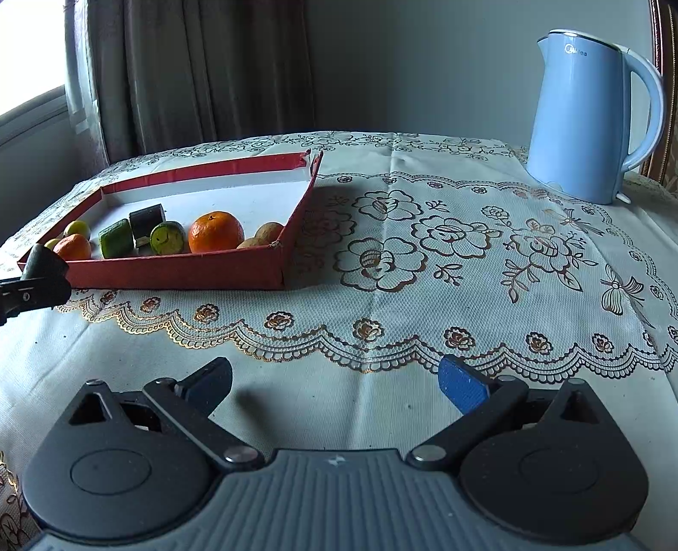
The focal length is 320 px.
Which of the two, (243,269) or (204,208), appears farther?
(204,208)

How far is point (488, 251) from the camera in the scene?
0.233m

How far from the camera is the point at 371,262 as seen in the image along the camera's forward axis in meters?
0.228

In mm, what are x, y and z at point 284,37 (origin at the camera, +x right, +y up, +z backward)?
(-207, 927, -980)

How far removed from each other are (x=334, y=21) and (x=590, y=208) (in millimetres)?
1133

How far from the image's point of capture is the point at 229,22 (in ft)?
2.383

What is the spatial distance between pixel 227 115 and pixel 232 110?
2.6 centimetres

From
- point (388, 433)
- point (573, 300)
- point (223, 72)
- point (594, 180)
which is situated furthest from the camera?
point (223, 72)

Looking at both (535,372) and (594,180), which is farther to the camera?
(594,180)

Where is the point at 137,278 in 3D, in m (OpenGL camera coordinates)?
(-0.149, -0.001, -0.205)

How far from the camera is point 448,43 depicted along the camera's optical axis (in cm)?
79.1

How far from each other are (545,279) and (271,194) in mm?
272

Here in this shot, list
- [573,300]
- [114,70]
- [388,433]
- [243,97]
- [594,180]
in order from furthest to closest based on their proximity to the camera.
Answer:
[243,97]
[114,70]
[594,180]
[573,300]
[388,433]

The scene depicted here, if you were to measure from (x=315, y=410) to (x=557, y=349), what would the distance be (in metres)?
0.142

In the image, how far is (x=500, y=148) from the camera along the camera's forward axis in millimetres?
468

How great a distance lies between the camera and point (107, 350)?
16.9 cm

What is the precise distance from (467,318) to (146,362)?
19.6 centimetres

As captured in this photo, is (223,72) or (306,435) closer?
(306,435)

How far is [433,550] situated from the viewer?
0.031 meters

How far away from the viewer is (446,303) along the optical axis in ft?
0.625

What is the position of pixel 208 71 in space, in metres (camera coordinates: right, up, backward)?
(-0.392, 0.621, -0.771)

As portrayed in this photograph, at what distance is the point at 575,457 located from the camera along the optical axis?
4.0 cm

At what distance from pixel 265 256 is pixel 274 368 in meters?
0.069
